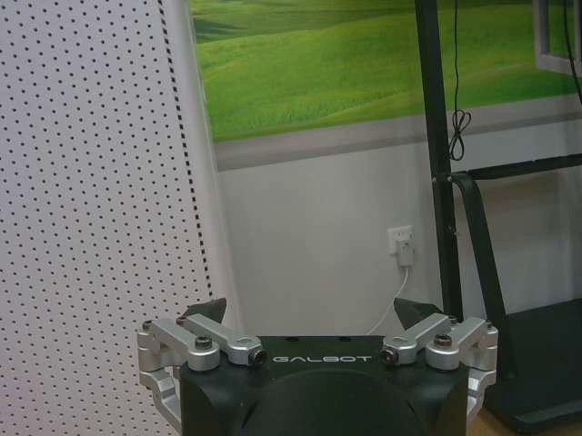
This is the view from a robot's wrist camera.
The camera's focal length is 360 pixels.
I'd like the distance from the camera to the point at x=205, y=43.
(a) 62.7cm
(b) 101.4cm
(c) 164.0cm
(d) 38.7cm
b
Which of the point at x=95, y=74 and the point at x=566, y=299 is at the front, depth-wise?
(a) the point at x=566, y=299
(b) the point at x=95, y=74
b
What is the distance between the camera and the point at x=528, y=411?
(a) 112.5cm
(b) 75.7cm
b
